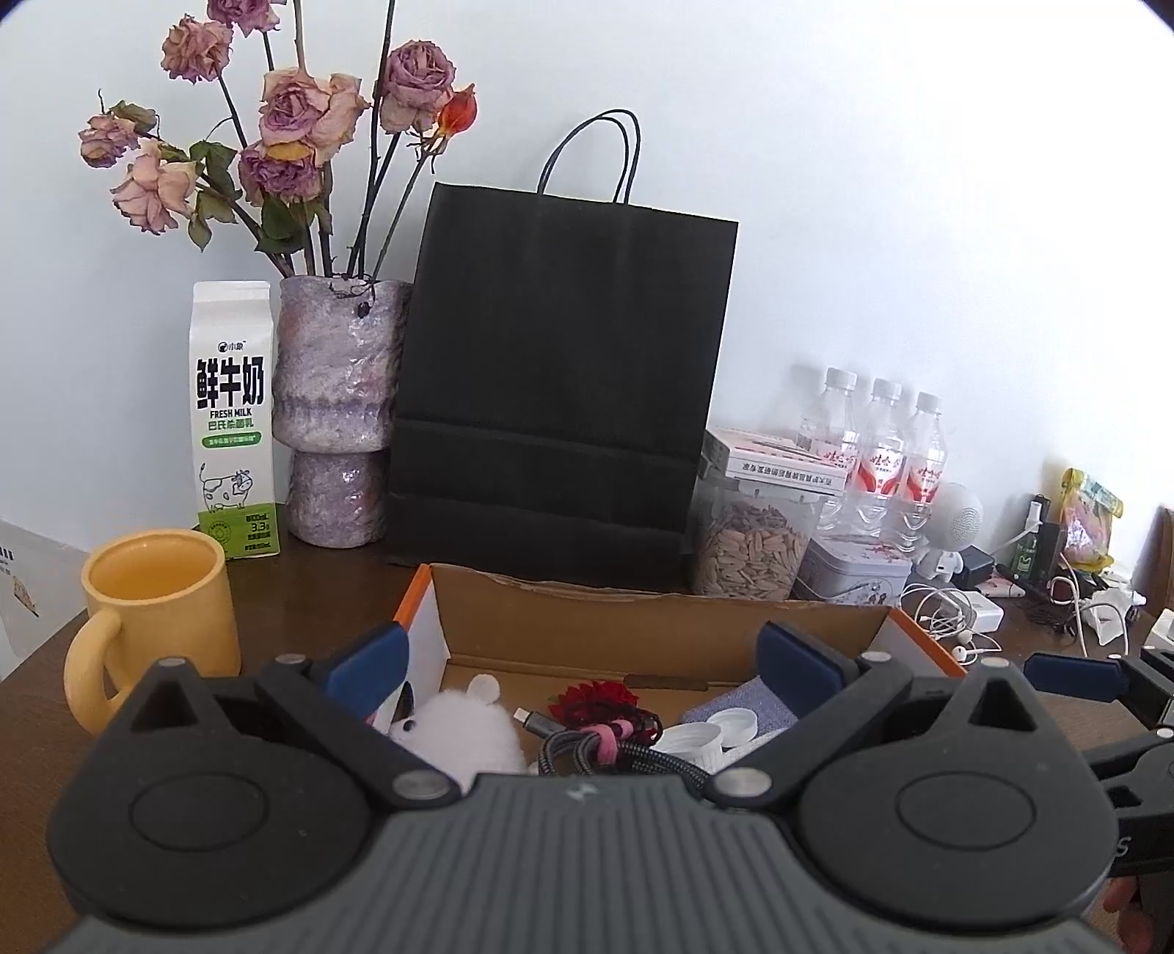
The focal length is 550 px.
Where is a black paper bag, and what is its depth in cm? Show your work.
Location: (558, 381)
Opposite edges: (408, 318), (714, 368)
Span in pixels = sqrt((714 - 408)**2 + (368 - 318)**2) = 310 px
Physical span ~ 25.0 cm
Distance from the camera = focal length * physical span / span in pixels = 550 * 25.0 / 310 = 44.4 cm
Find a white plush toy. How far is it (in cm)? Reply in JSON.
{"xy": [456, 726], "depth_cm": 20.7}
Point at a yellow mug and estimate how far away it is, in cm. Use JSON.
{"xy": [155, 609], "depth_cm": 21.0}
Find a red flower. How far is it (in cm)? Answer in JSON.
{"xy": [599, 701], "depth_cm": 26.9}
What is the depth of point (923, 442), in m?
0.535
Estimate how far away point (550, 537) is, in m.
0.465
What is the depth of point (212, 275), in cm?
47.5
